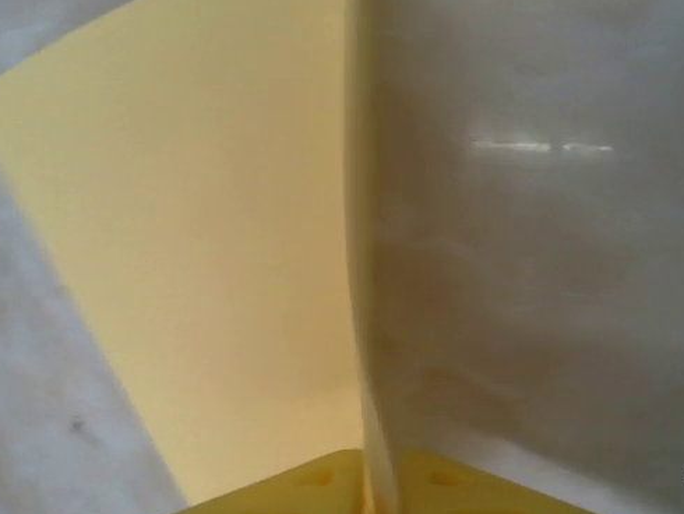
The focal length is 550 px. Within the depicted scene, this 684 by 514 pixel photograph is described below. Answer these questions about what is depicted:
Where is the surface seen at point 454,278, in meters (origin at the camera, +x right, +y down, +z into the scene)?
(0.021, 0.004, 0.100)

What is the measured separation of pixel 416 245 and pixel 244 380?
58mm

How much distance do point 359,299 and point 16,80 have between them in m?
0.109

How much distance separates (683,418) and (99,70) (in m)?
0.140

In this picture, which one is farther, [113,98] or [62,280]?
[62,280]

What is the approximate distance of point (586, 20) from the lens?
0.081 metres

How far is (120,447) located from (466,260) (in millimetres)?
122

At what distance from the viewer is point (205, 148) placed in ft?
0.399

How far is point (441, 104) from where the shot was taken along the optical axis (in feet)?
0.310

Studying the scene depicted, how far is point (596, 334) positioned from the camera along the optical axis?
0.089 metres

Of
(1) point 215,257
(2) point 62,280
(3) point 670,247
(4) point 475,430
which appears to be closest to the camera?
(3) point 670,247

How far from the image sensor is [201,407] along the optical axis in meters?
0.142

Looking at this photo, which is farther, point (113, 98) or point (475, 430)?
point (113, 98)

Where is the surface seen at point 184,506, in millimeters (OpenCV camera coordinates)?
(-44, 70, 155)

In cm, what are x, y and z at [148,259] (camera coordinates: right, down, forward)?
(-4.7, 0.1, 13.9)

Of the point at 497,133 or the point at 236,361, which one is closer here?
the point at 497,133

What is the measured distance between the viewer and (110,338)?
154 mm

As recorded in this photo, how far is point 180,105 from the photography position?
0.122 meters

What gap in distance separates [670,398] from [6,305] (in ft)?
0.596

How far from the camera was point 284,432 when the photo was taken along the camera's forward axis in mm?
130

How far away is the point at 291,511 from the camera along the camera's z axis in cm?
6.9

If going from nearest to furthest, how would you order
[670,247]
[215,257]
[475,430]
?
[670,247]
[475,430]
[215,257]
